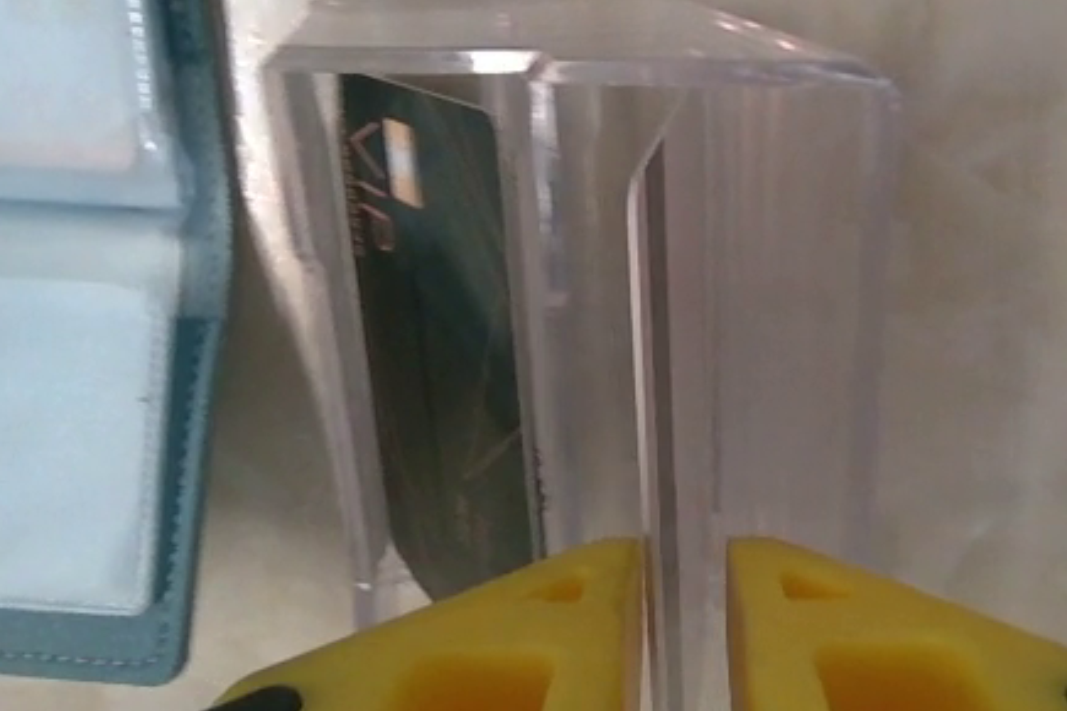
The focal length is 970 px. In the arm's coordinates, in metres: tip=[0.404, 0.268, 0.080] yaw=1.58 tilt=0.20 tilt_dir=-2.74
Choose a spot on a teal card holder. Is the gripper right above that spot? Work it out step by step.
Teal card holder: pixel (60, 148)
Spot straight below the gripper: (713, 329)
Gap right in the image ≈ -0.103 m
Gap up in the image ≈ 0.030 m
Image right, in the arm's axes = (cos(yaw), sin(yaw)) = (cos(1.58), sin(1.58)) = (-0.009, 1.000)
Image up, in the arm's axes = (-sin(yaw), cos(yaw)) = (-1.000, -0.009)
Move = gap right · image right + gap up · image up = -0.103 · (-0.009, 1.000) + 0.030 · (-1.000, -0.009) = (-0.029, -0.103) m
New position = tip + move = (0.404, 0.268) + (-0.029, -0.103) = (0.375, 0.165) m
Distance to move = √((-0.029)² + (-0.103)²) = 0.107 m
Lined up (within 0.02 m)? 0.107 ≥ 0.02, so no
